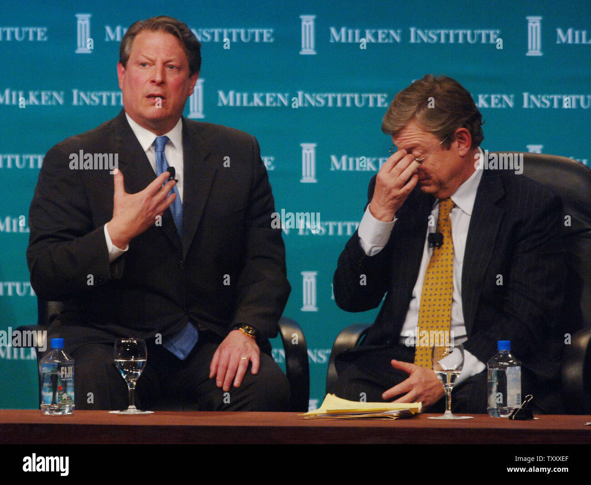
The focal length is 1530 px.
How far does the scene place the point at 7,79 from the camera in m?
7.70

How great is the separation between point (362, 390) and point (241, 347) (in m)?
0.46

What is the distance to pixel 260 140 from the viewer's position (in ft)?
25.3

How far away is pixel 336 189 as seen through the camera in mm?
7742

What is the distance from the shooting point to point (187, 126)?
18.9ft

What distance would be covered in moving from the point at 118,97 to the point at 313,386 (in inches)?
69.4

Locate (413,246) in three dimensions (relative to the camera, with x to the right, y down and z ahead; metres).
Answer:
(0.41, 0.01, 5.41)

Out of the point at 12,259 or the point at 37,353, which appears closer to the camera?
the point at 37,353

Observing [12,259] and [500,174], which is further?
[12,259]

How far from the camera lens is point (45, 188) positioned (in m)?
5.29

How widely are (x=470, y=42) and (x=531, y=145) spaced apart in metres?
0.60

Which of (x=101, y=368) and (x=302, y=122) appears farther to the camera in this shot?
(x=302, y=122)

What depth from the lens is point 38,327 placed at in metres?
4.77

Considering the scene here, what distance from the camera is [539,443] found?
135 inches

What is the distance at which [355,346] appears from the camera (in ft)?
16.9

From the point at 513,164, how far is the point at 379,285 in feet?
2.18

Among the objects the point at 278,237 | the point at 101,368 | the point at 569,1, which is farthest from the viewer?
the point at 569,1

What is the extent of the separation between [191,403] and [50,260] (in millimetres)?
660

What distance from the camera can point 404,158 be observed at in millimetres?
5344

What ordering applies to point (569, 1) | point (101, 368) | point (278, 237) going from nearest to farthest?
point (101, 368) → point (278, 237) → point (569, 1)

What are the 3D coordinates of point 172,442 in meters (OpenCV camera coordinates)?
(-0.28, 0.46, 3.49)

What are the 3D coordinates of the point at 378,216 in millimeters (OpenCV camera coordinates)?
(287, -90, 5285)

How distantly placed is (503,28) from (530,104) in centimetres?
40
